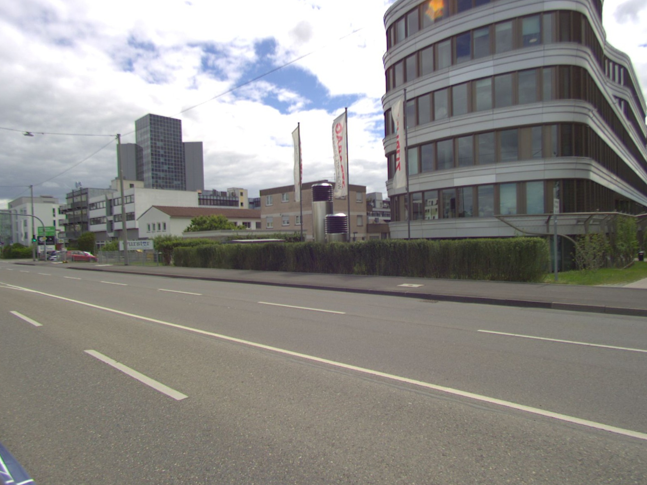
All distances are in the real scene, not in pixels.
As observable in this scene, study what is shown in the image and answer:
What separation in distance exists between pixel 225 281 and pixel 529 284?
38.6 ft

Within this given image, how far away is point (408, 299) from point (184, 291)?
7919mm

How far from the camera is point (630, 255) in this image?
107 ft

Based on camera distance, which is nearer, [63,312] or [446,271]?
[63,312]

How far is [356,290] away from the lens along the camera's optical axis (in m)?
13.0

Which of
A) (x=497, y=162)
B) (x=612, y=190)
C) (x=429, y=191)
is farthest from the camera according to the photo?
(x=612, y=190)

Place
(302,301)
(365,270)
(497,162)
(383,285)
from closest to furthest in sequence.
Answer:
(302,301) → (383,285) → (365,270) → (497,162)

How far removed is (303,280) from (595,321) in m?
10.4

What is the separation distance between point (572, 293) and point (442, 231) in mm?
19959

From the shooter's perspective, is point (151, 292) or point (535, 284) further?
point (151, 292)

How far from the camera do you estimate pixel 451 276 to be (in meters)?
15.0

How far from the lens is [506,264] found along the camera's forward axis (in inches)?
534

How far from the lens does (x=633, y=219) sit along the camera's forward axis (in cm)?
3197

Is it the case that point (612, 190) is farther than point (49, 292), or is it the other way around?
point (612, 190)

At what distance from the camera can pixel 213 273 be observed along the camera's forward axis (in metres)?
21.3

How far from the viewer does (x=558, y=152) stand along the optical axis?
26.3 meters

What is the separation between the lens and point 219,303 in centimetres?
1111

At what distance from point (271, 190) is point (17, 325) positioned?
152 feet

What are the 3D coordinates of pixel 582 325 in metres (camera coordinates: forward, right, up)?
(7.35, 4.60, -1.44)

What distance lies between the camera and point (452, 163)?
95.6 ft

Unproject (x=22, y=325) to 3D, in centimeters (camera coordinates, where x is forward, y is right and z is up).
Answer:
(814, -605, -163)

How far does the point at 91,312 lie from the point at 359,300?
6.75 m

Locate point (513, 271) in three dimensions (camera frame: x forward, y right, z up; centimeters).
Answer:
(1351, 620, -93)
